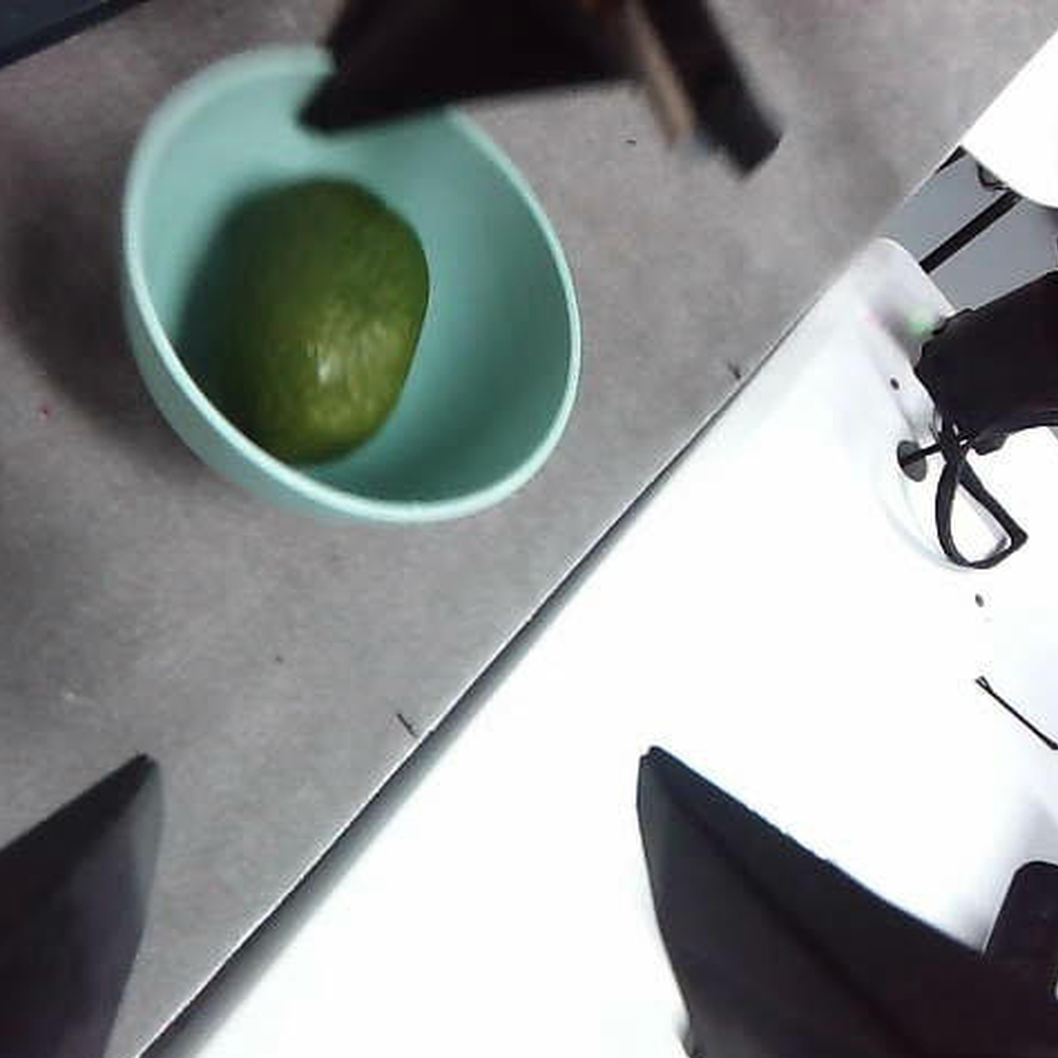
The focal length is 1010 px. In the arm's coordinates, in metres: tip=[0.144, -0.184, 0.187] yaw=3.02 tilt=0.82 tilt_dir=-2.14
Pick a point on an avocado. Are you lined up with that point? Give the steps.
Avocado: at (318, 320)
Where the gripper would land if it went straight down: (139, 860)
Gap right in the picture ≈ 0.022 m
Gap up in the picture ≈ 0.131 m
Picture right, in the arm's axes = (cos(yaw), sin(yaw)) = (cos(3.02), sin(3.02)) = (-0.993, 0.121)
Picture up, in the arm's axes = (-sin(yaw), cos(yaw)) = (-0.121, -0.993)
Move = gap right * picture right + gap up * picture up = 0.022 * (-0.993, 0.121) + 0.131 * (-0.121, -0.993) = (-0.038, -0.127) m
New position = tip + move = (0.144, -0.184) + (-0.038, -0.127) = (0.106, -0.311) m
Distance to move = sqrt((-0.038)^2 + (-0.127)^2) = 0.133 m
Lined up (within 0.02 m)? 0.133 >= 0.02, so no
